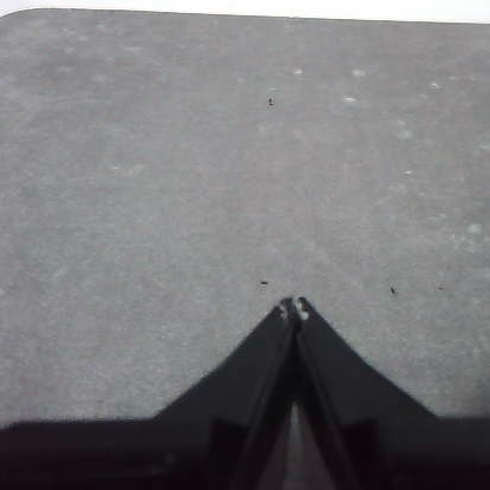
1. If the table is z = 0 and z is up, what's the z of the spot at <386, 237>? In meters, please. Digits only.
0.000
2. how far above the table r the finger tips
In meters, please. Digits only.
0.119
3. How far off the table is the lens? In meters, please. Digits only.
0.218
